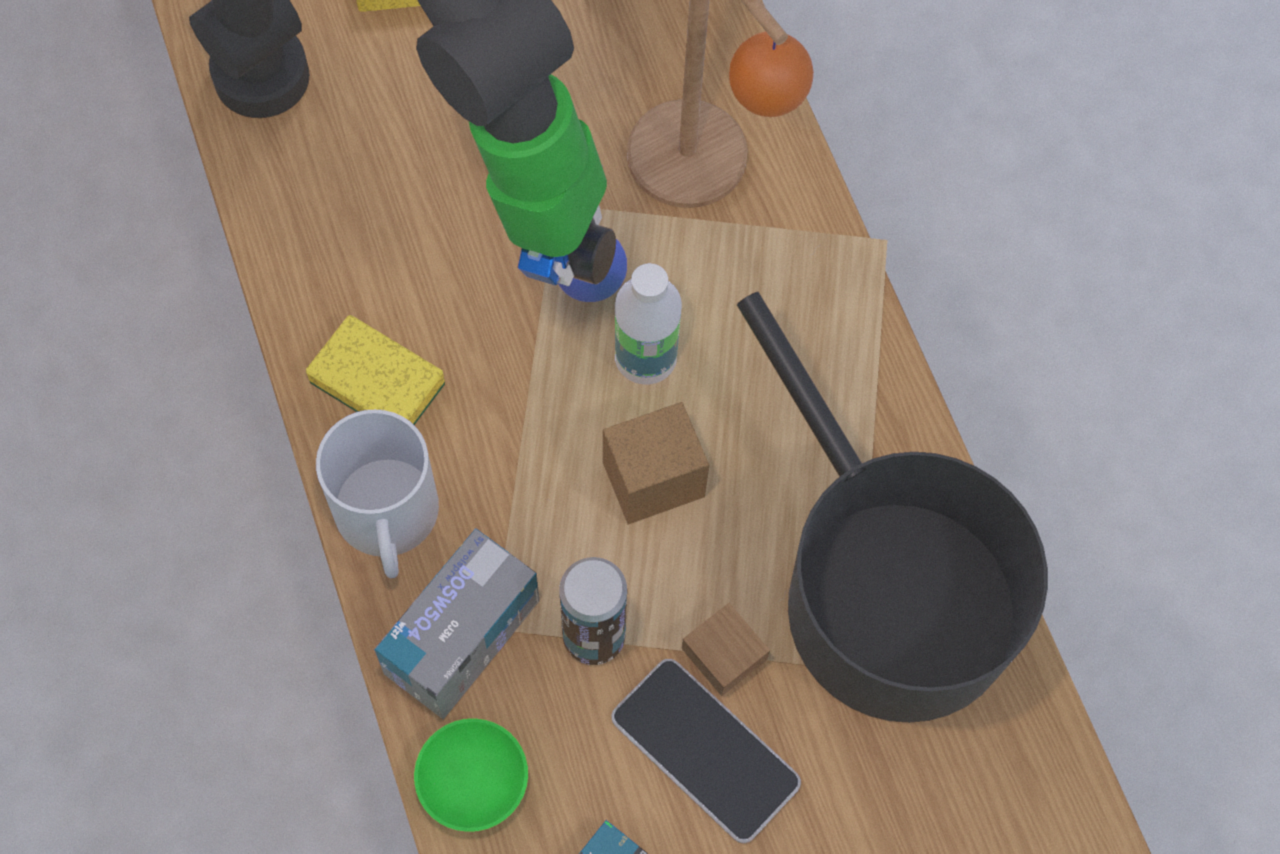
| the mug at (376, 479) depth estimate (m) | 1.7 |
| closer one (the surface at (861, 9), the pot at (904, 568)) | pot at (904, 568) |
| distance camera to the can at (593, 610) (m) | 1.5 |
